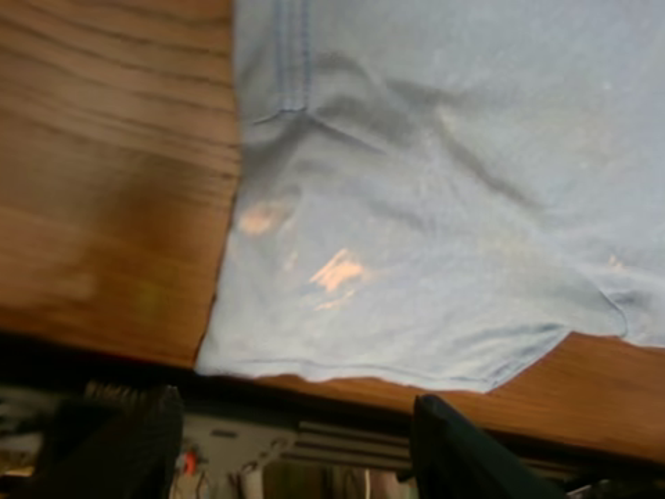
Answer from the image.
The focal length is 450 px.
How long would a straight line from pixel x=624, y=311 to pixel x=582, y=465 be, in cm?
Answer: 22.5 cm
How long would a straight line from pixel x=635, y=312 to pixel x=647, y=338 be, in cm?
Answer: 3.9 cm
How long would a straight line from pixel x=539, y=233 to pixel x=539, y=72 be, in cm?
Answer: 7.8 cm
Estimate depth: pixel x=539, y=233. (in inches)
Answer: 8.1 in
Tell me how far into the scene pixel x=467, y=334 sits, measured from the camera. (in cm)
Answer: 25.6 cm
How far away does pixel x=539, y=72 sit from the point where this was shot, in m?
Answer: 0.150 m
